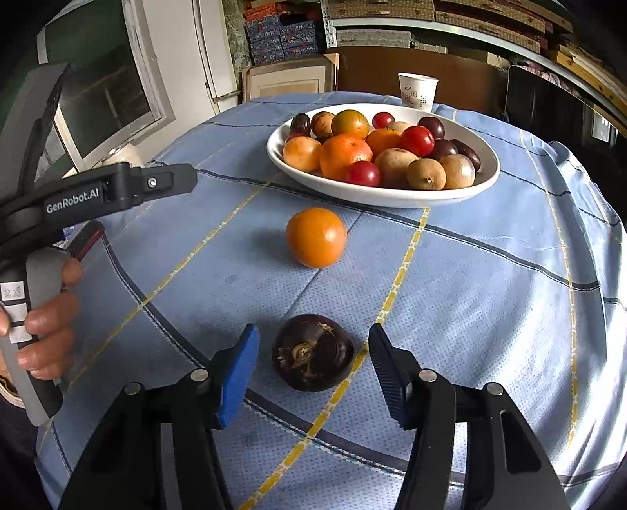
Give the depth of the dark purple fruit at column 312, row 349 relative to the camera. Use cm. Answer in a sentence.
In camera coordinates, the dark purple fruit at column 312, row 349 has a depth of 10.9 cm.
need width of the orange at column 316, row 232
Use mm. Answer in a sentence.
The orange at column 316, row 232 is approximately 36 mm in width.
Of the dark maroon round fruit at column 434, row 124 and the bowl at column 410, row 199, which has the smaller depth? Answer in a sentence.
Of the dark maroon round fruit at column 434, row 124 and the bowl at column 410, row 199, the lower depth value goes to the bowl.
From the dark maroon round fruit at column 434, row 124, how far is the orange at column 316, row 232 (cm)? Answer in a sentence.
From the dark maroon round fruit at column 434, row 124 to the orange at column 316, row 232 it is 23.8 cm.
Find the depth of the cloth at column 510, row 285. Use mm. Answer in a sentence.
The cloth at column 510, row 285 lies at roughly 134 mm from the camera.
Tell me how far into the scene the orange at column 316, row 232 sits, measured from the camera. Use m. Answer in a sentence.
Measured from the camera, the orange at column 316, row 232 is 0.140 m away.
